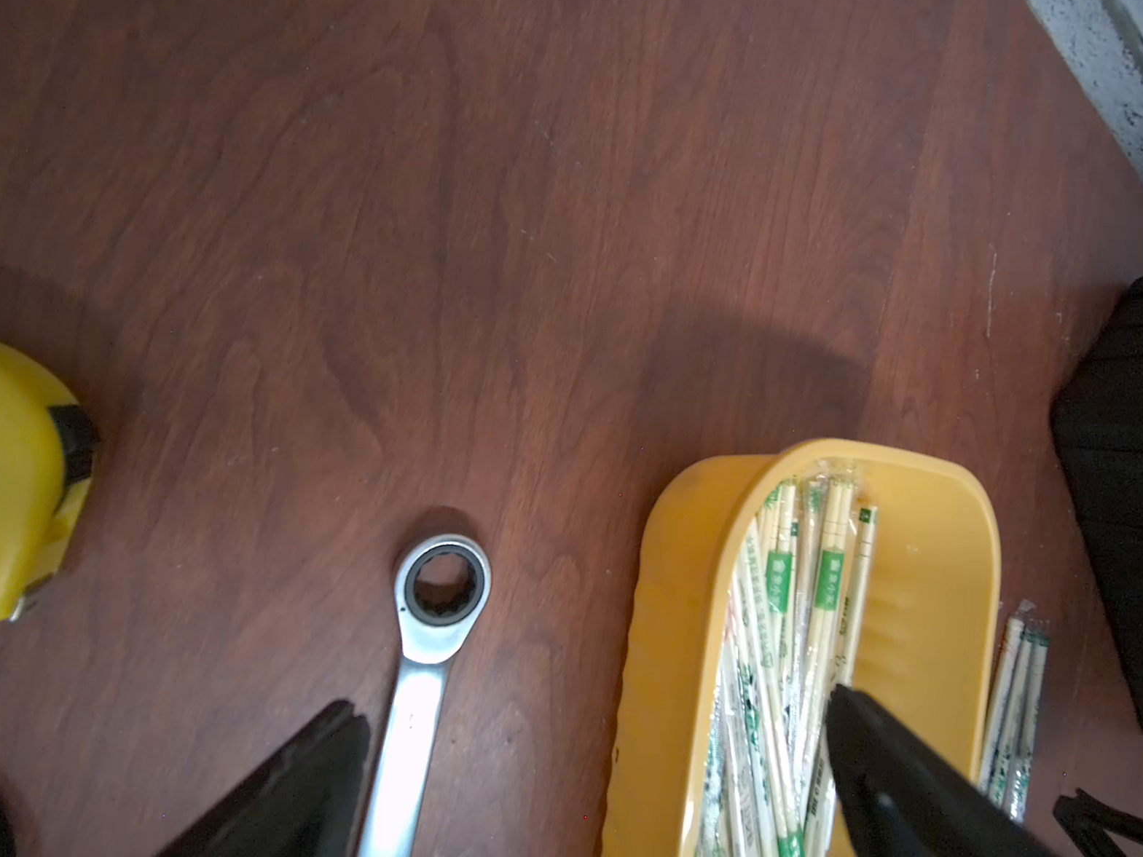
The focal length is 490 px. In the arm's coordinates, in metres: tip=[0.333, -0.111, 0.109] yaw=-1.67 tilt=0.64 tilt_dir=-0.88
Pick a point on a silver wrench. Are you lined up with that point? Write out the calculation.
Silver wrench: at (431, 630)
Where the gripper would land if it went straight down: (493, 574)
Error right in the picture ≈ -0.021 m
Error up in the picture ≈ -0.014 m
Picture right, in the arm's axes = (cos(yaw), sin(yaw)) = (cos(-1.67), sin(-1.67)) = (-0.099, -0.995)
Picture up, in the arm's axes = (-sin(yaw), cos(yaw)) = (0.995, -0.099)
Move = error right × picture right + error up × picture up = -0.021 × (-0.099, -0.995) + (-0.014) × (0.995, -0.099) = (-0.012, 0.022) m
New position = tip + move = (0.333, -0.111) + (-0.012, 0.022) = (0.321, -0.089) m
Distance to move = √((-0.012)² + 0.022²) = 0.025 m
Lined up (within 0.02 m)? 0.025 ≥ 0.02, so no
